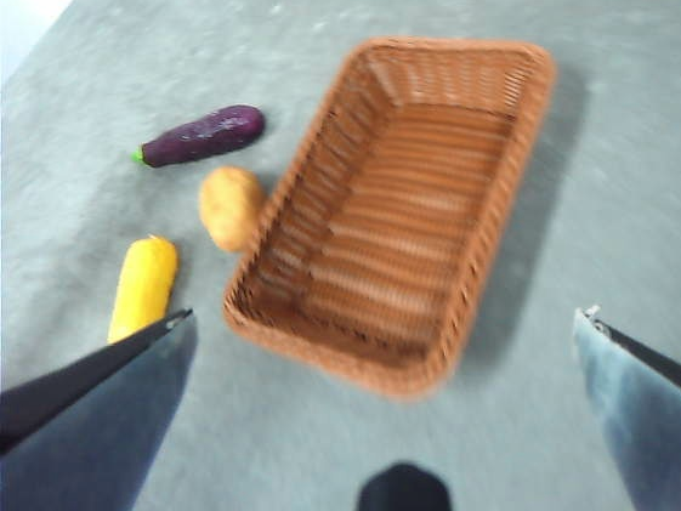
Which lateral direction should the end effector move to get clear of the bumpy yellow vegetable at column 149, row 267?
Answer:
right
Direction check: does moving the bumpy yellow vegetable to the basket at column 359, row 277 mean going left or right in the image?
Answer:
right
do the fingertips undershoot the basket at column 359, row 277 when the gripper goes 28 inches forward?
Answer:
no
